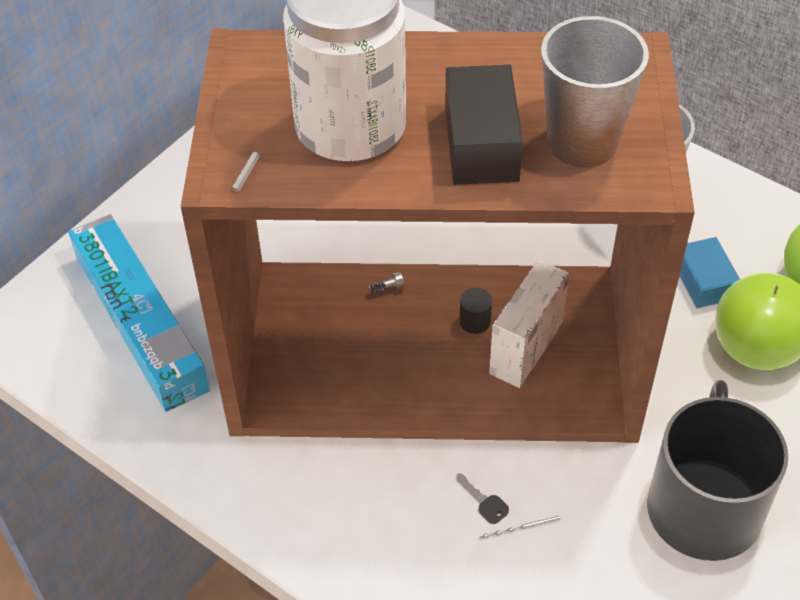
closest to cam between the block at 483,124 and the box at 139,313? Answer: the block
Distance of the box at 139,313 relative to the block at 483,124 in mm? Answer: 401 mm
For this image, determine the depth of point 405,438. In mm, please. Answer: 1084 mm
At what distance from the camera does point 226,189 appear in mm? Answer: 876 mm
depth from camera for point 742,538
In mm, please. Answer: 991 mm
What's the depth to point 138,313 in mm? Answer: 1118 mm
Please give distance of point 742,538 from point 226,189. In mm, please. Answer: 465 mm
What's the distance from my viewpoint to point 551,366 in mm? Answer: 1112 mm
